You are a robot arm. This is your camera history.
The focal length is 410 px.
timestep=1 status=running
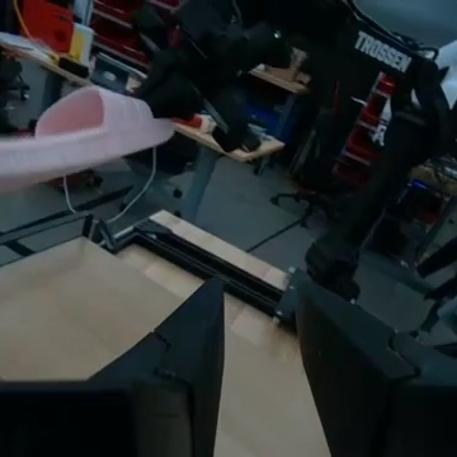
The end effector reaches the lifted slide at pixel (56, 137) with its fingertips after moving 147 millimetres to the left, 14 millimetres up and 242 millimetres forward.
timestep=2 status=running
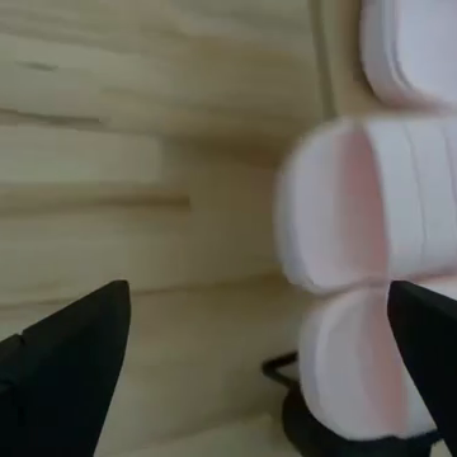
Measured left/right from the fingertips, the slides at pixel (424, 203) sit 101 millimetres to the right.
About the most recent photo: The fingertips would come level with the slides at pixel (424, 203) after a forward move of 124 millimetres.
